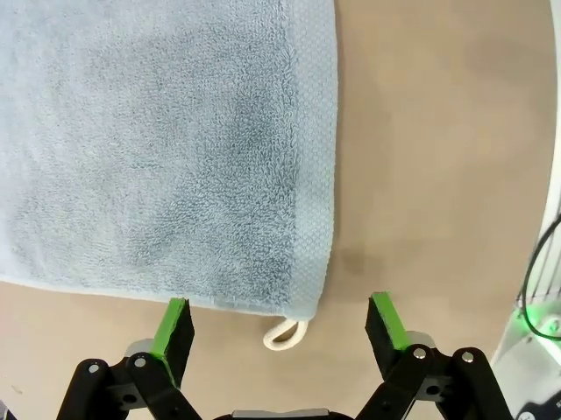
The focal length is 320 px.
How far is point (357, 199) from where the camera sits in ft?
0.47

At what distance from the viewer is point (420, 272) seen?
155 millimetres

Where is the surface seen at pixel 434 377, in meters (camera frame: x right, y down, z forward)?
(0.052, 0.055, 0.089)

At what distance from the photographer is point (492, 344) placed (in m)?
0.17

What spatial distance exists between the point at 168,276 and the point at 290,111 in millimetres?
107

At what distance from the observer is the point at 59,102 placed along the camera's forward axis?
5.24 inches

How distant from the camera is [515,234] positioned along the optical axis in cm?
14.3

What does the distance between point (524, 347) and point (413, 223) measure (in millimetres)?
368

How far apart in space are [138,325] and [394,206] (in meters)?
0.17

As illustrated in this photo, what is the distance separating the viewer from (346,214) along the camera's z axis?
14.7 centimetres

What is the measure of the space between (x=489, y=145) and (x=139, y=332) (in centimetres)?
22.8

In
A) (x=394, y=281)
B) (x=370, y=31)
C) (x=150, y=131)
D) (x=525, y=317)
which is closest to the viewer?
(x=370, y=31)

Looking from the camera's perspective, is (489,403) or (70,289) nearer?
(489,403)

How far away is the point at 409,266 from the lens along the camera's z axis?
15.4 cm

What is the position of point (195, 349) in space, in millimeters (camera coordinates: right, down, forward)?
(-54, 85, 185)

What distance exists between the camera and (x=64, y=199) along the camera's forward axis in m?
0.15

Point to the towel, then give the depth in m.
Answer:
(167, 149), 0.140 m

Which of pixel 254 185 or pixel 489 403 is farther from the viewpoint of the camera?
pixel 254 185
